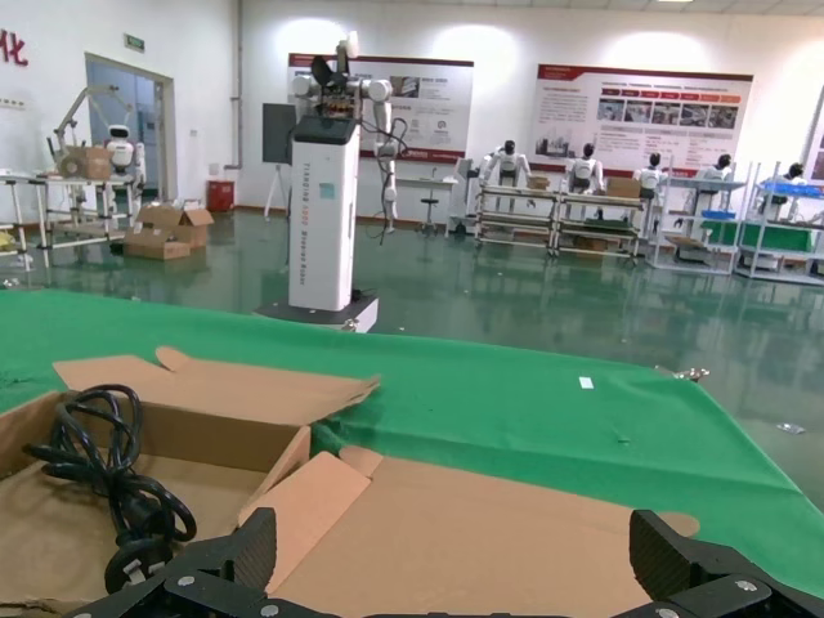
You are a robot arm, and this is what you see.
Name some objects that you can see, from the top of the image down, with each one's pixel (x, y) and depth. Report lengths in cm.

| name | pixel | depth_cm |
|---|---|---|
| green exit sign | [134, 43] | 546.3 |
| white wall poster | [433, 98] | 647.5 |
| white humanoid robot | [334, 106] | 259.0 |
| white wall poster | [628, 115] | 623.4 |
| white humanoid robot | [510, 164] | 635.9 |
| white humanoid robot | [585, 175] | 624.6 |
| white humanoid robot | [793, 177] | 579.6 |
| white humanoid robot | [650, 178] | 603.3 |
| metal shelf rack | [12, 182] | 372.6 |
| red box | [220, 195] | 679.7 |
| metal shelf rack | [565, 225] | 628.0 |
| metal shelf rack | [491, 227] | 655.6 |
| metal shelf rack | [663, 252] | 625.3 |
| metal shelf rack | [756, 262] | 558.4 |
| open cardboard box | [216, 435] | 45.2 |
| black power cable | [147, 519] | 33.3 |
| open cardboard box | [362, 532] | 36.0 |

